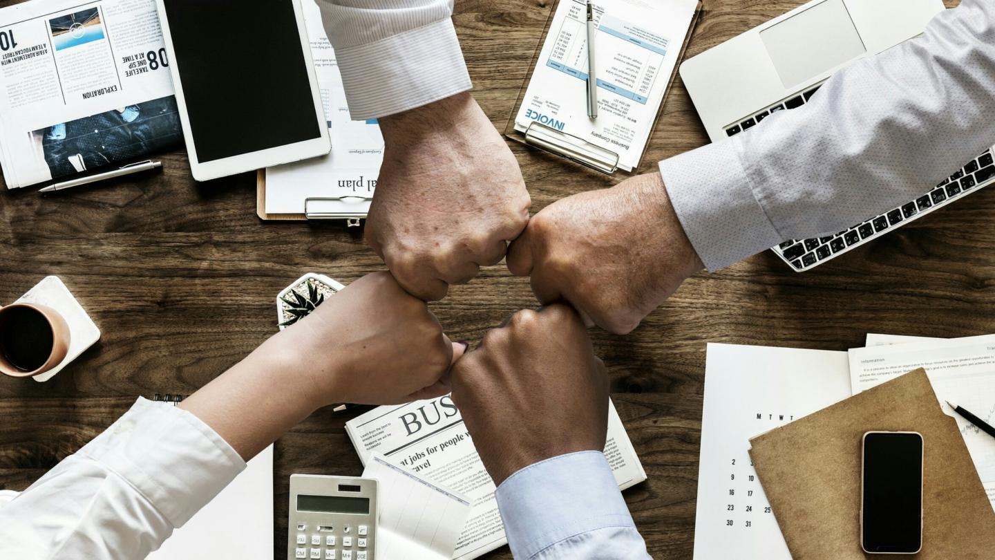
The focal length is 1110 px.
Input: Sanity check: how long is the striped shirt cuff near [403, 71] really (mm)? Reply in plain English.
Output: 119 mm end to end.
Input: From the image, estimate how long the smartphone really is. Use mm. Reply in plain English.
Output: It comes to about 129 mm.
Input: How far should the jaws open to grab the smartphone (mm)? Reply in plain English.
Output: I'd estimate 64 mm.
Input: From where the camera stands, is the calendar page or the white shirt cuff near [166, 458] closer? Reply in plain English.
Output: The white shirt cuff is closer to the camera.
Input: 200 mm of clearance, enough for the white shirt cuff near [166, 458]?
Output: Yes.
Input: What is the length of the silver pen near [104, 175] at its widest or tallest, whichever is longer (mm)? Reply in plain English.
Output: It measures roughly 142 mm.
